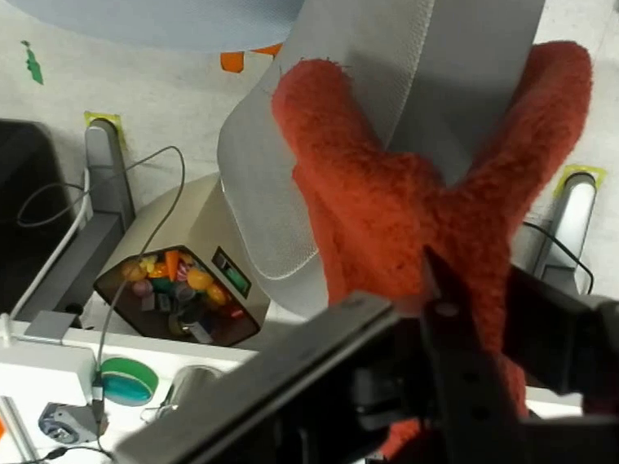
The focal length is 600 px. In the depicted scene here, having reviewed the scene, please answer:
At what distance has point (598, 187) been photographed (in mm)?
1255

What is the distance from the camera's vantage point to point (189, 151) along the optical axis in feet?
4.584

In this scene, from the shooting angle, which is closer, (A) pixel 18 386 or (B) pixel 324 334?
(B) pixel 324 334

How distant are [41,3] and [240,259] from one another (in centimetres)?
70.3

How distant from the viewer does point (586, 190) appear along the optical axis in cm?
122.4

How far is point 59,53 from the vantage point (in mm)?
1308

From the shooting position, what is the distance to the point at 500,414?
0.084 metres

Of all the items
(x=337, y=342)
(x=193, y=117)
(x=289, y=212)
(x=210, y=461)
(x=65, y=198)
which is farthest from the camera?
(x=65, y=198)

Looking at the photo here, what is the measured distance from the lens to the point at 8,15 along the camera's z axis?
127.5 cm

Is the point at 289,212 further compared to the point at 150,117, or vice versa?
the point at 150,117

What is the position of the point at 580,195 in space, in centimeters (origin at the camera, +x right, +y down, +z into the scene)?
(57.7, -7.8, 122.8)

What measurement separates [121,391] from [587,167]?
3.276ft

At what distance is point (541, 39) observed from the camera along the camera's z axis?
42.80 inches

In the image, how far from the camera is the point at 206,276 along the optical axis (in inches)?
52.96

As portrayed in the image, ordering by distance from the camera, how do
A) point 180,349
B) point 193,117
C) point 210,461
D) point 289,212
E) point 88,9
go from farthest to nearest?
1. point 193,117
2. point 180,349
3. point 88,9
4. point 289,212
5. point 210,461

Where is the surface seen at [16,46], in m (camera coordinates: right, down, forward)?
(-0.611, -0.390, 1.318)

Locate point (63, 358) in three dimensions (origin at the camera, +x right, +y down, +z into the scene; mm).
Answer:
(-331, 171, 850)

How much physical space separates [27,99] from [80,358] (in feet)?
2.568

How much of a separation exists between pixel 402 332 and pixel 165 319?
1352mm

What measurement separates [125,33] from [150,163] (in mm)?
717

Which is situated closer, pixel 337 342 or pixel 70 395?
pixel 337 342

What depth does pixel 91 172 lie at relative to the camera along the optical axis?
1438 mm

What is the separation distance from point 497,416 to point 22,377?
893 mm
